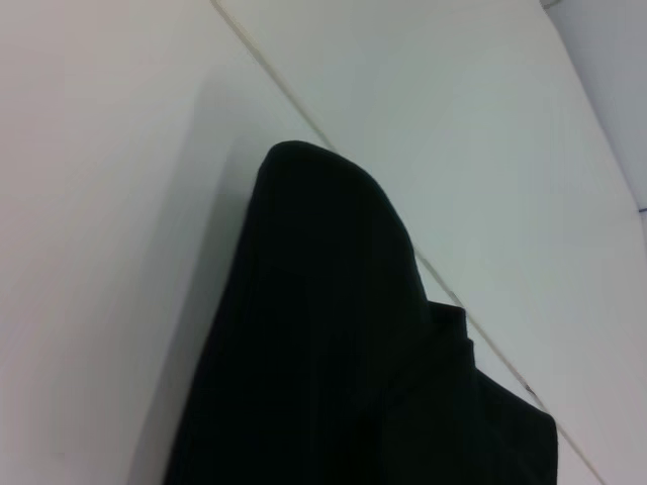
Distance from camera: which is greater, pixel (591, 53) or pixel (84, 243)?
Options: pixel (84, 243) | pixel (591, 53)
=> pixel (591, 53)
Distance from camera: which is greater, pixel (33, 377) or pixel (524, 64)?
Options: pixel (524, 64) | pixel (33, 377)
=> pixel (524, 64)
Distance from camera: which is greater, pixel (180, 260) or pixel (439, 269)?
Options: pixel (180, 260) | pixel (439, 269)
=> pixel (439, 269)
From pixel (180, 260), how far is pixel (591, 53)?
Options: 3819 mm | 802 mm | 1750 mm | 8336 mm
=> 802 mm
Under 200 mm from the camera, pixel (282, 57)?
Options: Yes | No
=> No
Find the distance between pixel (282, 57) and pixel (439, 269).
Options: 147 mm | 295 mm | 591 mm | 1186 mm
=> 147 mm
